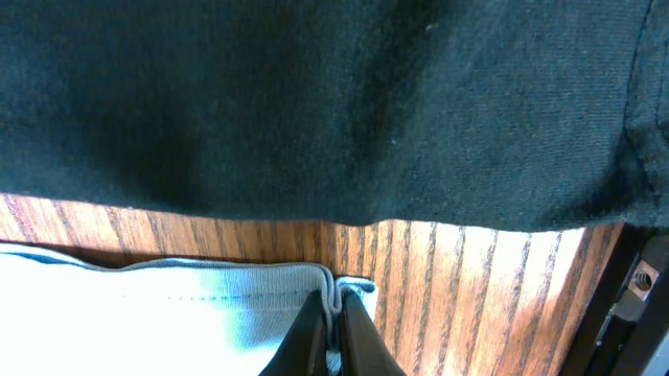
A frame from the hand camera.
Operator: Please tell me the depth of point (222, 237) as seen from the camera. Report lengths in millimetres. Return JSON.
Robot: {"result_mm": 86}
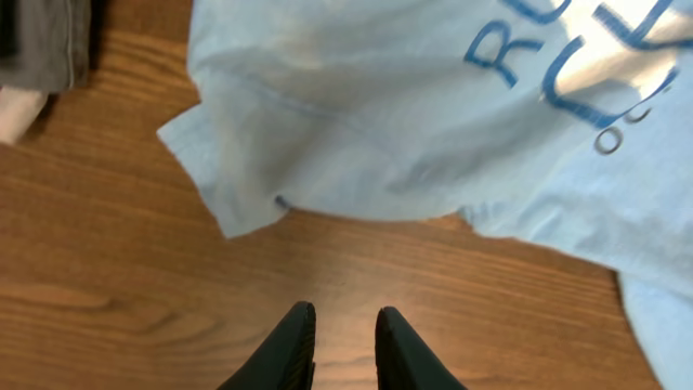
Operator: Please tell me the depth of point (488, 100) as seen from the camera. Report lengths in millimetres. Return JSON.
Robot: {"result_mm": 185}
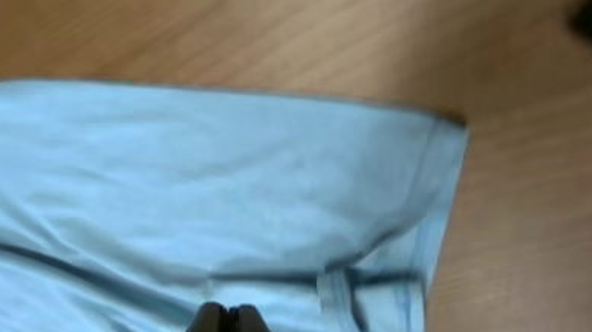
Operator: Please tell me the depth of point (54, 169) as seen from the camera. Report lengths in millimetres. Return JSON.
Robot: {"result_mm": 344}
